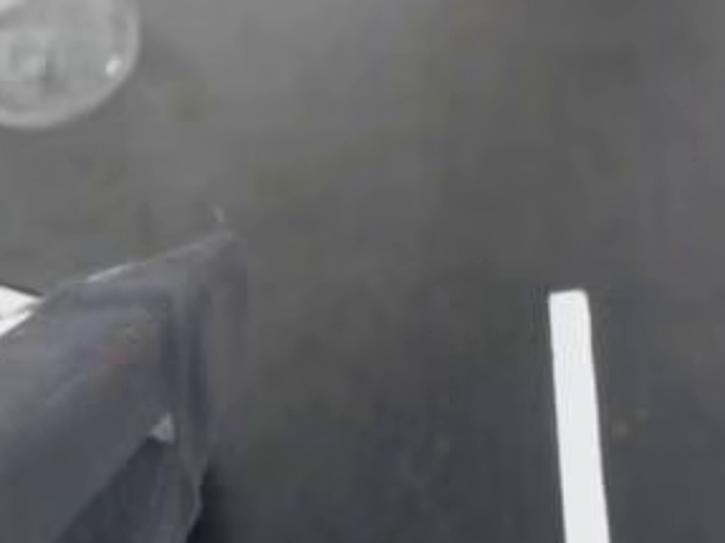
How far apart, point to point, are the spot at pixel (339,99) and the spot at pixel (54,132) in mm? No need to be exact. 82 mm
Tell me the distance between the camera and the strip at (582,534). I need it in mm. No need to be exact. 373 mm
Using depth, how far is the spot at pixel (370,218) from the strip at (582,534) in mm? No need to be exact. 104 mm
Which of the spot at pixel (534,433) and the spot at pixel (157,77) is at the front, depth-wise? the spot at pixel (534,433)
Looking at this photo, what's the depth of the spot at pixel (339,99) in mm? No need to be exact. 447 mm
